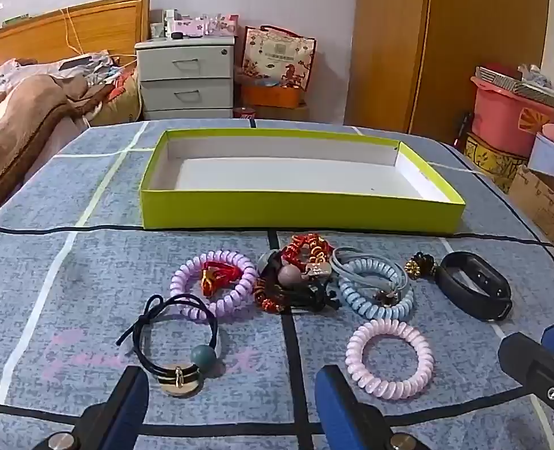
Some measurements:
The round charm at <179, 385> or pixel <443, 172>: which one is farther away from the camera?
pixel <443, 172>

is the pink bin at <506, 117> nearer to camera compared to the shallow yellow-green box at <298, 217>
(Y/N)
N.

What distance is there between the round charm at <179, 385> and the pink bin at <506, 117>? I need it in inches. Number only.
47.0

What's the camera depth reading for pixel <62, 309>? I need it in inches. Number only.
7.1

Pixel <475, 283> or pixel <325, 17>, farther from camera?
pixel <325, 17>

